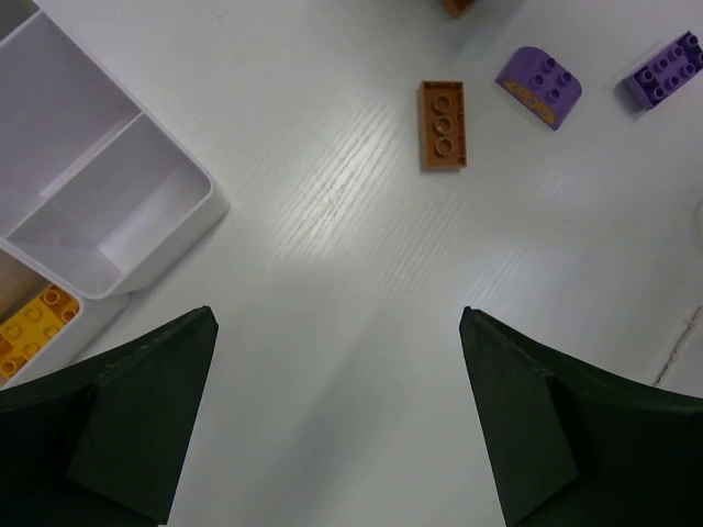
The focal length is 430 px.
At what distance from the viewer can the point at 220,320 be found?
1.002 feet

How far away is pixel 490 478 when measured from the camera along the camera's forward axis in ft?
1.083

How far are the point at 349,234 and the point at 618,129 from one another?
23.7cm

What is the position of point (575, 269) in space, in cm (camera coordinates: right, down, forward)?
(17.4, 0.4, 34.0)

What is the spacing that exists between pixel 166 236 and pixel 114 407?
16.7 centimetres

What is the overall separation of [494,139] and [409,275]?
0.125 metres

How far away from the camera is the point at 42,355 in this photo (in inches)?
9.18

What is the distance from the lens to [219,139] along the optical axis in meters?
0.306

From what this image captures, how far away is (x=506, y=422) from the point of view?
0.348ft

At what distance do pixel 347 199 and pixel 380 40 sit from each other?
12.3 centimetres

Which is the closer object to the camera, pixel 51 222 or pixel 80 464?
pixel 80 464

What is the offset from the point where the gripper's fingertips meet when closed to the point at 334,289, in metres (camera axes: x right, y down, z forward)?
(-0.009, 0.000, 0.166)

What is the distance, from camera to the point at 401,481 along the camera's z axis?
321mm

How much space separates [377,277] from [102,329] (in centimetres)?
19.6

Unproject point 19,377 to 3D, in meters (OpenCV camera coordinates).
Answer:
(-0.182, 0.061, 0.230)

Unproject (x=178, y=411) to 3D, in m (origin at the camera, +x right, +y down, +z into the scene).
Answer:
(-0.049, 0.041, 0.119)

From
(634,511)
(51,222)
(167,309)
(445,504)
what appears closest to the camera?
(634,511)

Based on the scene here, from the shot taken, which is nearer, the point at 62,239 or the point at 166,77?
the point at 62,239

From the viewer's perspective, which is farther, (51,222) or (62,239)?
(62,239)

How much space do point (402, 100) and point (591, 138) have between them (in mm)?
157

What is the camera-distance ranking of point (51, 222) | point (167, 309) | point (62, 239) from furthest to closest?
point (167, 309)
point (62, 239)
point (51, 222)

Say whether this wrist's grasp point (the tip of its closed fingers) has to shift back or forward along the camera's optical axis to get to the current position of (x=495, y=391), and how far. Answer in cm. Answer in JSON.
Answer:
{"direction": "back", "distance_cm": 3.5}

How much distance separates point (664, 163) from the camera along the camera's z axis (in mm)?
351

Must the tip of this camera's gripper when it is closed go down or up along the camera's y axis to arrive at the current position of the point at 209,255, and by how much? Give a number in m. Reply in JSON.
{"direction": "up", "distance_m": 0.025}

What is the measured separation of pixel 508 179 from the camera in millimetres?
333

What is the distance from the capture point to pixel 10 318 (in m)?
0.271

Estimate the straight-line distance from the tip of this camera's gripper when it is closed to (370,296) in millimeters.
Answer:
171
